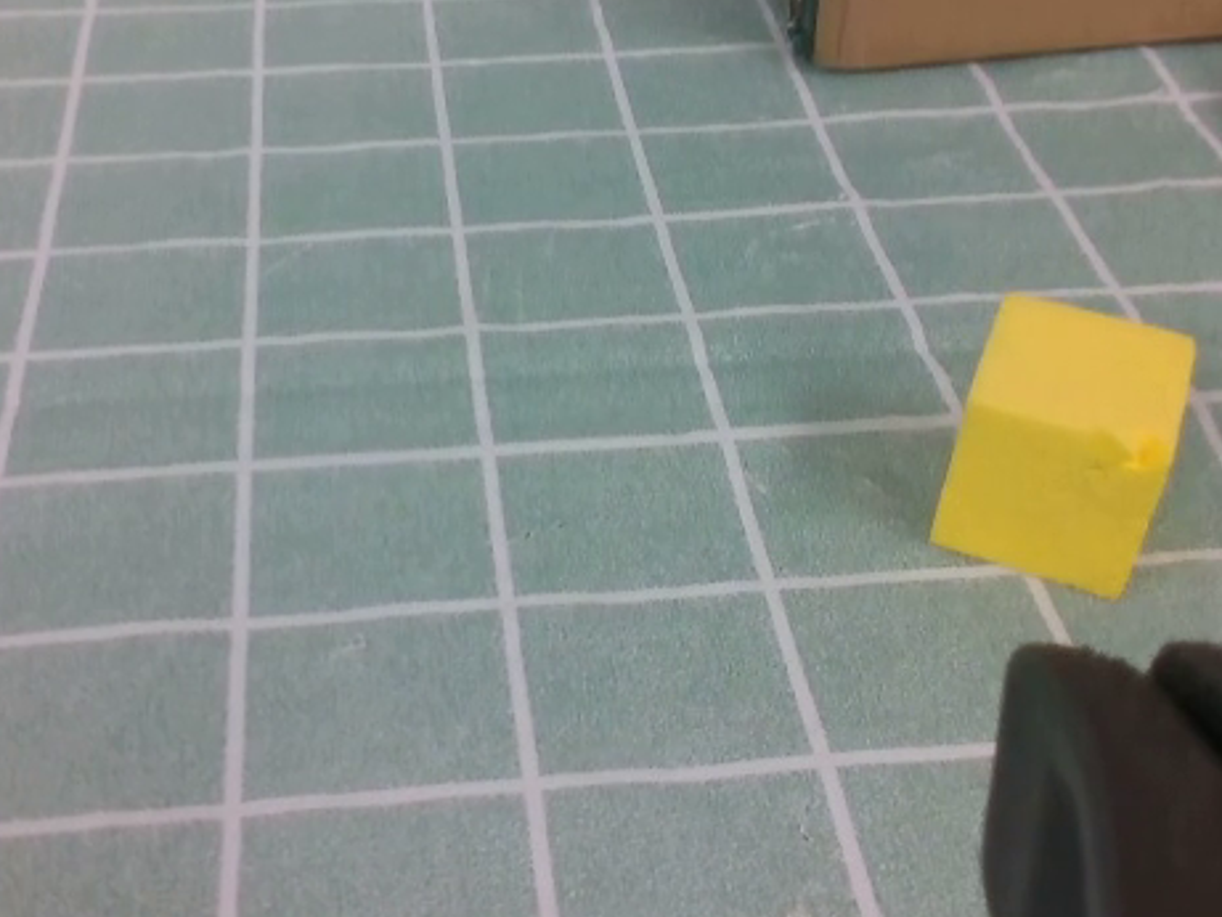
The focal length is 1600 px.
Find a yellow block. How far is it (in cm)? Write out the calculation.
Position in the image: (1080, 390)
Opposite edges: (1028, 571), (1104, 317)
Size in the image = √((1104 - 1028)² + (571 - 317)²) = 265 px
Physical size ≈ 4.8 cm
Distance from the camera = focal length × physical size / size in the image = 1600 × 4.8 / 265 = 29.0 cm
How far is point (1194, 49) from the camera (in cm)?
44.1
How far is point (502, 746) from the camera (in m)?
0.269
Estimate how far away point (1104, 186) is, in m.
0.393
